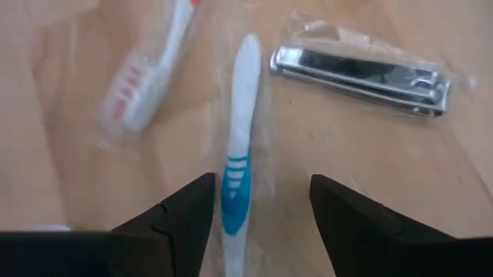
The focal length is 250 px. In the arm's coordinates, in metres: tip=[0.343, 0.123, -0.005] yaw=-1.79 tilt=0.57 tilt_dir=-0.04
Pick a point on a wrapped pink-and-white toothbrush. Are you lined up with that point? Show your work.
Wrapped pink-and-white toothbrush: at (142, 81)
Where the gripper would land: (268, 182)
Offset right in the picture: about -0.059 m
Offset up in the picture: about 0.047 m
Picture right, in the arm's axes = (cos(yaw), sin(yaw)) = (cos(-1.79), sin(-1.79)) = (-0.217, -0.976)
Picture up, in the arm's axes = (-sin(yaw), cos(yaw)) = (0.976, -0.217)
Move = offset right * picture right + offset up * picture up = -0.059 * (-0.217, -0.976) + 0.047 * (0.976, -0.217) = (0.059, 0.047) m
New position = tip + move = (0.343, 0.123) + (0.059, 0.047) = (0.402, 0.170) m
Length of the move = sqrt(0.059^2 + 0.047^2) = 0.075 m
Lined up (within 0.02 m)? 0.075 >= 0.02, so no
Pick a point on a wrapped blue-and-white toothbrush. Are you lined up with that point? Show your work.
Wrapped blue-and-white toothbrush: at (236, 161)
Where the gripper would land: (268, 182)
Offset right in the picture: about -0.013 m
Offset up in the picture: about 0.009 m
Picture right, in the arm's axes = (cos(yaw), sin(yaw)) = (cos(-1.79), sin(-1.79)) = (-0.217, -0.976)
Picture up, in the arm's axes = (-sin(yaw), cos(yaw)) = (0.976, -0.217)
Move = offset right * picture right + offset up * picture up = -0.013 * (-0.217, -0.976) + 0.009 * (0.976, -0.217) = (0.012, 0.011) m
New position = tip + move = (0.343, 0.123) + (0.012, 0.011) = (0.355, 0.134) m
Length of the move = sqrt(0.012^2 + 0.011^2) = 0.016 m
Lined up (within 0.02 m)? 0.016 < 0.02, so yes
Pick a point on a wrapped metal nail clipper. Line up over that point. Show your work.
Wrapped metal nail clipper: at (358, 73)
Where the gripper would land: (268, 182)
Offset right in the picture: about 0.043 m
Offset up in the picture: about 0.050 m
Picture right, in the arm's axes = (cos(yaw), sin(yaw)) = (cos(-1.79), sin(-1.79)) = (-0.217, -0.976)
Picture up, in the arm's axes = (-sin(yaw), cos(yaw)) = (0.976, -0.217)
Move = offset right * picture right + offset up * picture up = 0.043 * (-0.217, -0.976) + 0.050 * (0.976, -0.217) = (0.039, -0.053) m
New position = tip + move = (0.343, 0.123) + (0.039, -0.053) = (0.382, 0.070) m
Length of the move = sqrt(0.039^2 + (-0.053)^2) = 0.066 m
Lined up to begin with (within 0.02 m)? 0.066 >= 0.02, so no
